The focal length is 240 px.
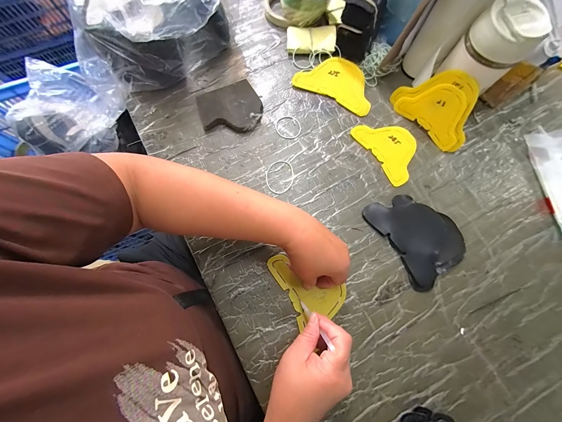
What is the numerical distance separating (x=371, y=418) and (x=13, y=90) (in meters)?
1.084

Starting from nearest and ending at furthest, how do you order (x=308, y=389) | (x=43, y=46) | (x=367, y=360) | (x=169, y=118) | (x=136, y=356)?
(x=136, y=356) < (x=308, y=389) < (x=367, y=360) < (x=169, y=118) < (x=43, y=46)

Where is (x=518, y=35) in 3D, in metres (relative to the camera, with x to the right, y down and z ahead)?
(0.292, -0.215, 0.298)

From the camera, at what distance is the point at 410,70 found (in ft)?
1.478

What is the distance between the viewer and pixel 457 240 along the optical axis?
0.378 meters

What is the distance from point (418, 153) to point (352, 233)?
19.1cm

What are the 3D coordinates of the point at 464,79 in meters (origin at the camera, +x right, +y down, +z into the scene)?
(0.277, -0.197, 0.365)

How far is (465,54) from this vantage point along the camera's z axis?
1.177ft

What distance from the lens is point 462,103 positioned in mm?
382

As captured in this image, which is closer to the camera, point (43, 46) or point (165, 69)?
point (165, 69)

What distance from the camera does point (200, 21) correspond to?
28.2cm

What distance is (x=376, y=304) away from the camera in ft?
1.189

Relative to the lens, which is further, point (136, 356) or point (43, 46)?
point (43, 46)

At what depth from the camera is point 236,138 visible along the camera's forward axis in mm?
430

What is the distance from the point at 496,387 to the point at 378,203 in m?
0.295

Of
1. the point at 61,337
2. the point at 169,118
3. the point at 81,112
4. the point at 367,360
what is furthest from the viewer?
the point at 81,112

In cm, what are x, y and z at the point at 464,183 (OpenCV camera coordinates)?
(31.2, -4.7, 41.3)

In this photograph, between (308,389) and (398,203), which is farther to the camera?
(398,203)

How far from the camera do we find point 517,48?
1.012 ft

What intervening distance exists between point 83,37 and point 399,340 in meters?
0.650

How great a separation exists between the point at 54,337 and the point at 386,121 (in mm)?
511

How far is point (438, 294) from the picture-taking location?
36.6cm

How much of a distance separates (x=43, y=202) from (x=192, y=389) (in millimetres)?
207
